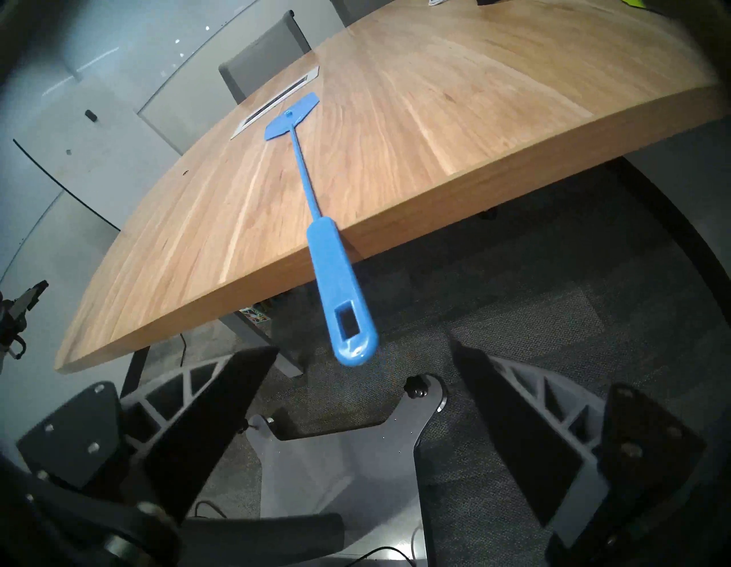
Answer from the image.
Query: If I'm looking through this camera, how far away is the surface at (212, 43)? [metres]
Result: 2.06 m
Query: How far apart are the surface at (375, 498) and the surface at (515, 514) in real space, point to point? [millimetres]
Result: 349 mm
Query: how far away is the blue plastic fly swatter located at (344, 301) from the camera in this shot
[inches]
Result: 5 in
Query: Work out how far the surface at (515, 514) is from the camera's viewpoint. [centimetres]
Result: 53 cm
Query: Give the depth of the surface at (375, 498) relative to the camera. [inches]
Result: 26 in
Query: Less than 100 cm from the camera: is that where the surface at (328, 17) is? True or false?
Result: false
